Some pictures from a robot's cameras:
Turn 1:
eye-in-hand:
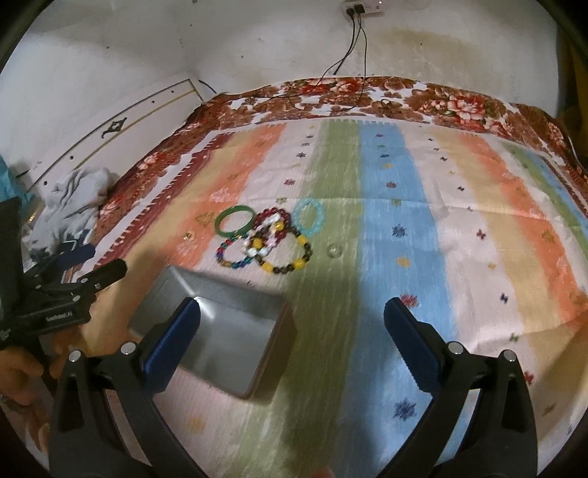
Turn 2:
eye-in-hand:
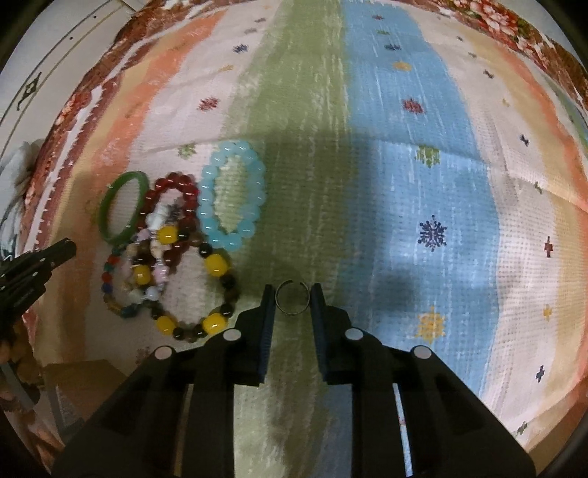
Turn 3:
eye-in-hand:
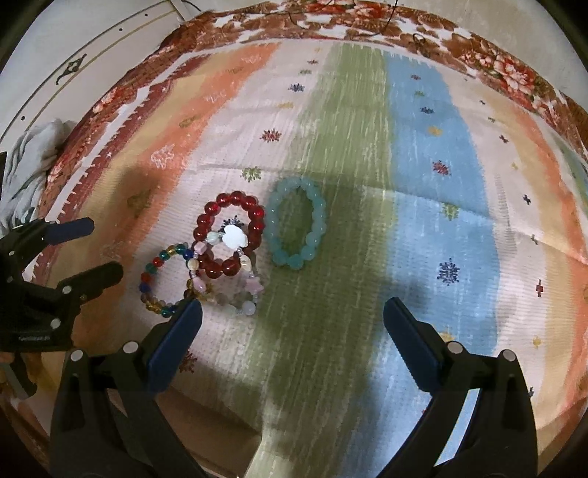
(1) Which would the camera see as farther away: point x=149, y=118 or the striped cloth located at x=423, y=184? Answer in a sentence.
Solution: That's point x=149, y=118.
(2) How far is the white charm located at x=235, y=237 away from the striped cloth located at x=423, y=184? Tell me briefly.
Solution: 7.0 inches
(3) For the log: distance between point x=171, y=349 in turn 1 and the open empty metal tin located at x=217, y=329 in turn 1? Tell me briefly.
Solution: 6.9 inches
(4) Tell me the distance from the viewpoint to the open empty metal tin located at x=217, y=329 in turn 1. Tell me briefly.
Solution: Close to 9.2 inches.
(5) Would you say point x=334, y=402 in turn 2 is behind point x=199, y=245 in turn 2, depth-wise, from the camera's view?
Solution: Nope.
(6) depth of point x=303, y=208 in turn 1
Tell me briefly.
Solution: Roughly 14.3 inches.
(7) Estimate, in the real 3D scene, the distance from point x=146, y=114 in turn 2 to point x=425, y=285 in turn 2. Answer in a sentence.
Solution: They're about 12.6 inches apart.
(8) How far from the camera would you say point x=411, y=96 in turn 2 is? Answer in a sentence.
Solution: Point x=411, y=96 in turn 2 sits about 6.1 inches away.
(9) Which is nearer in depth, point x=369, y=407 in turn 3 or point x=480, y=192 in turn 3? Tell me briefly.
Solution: Should be point x=369, y=407 in turn 3.
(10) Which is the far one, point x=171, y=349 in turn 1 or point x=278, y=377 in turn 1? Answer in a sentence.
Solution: Point x=278, y=377 in turn 1 is farther.
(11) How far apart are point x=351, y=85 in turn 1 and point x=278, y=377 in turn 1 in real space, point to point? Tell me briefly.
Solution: approx 41.6 inches
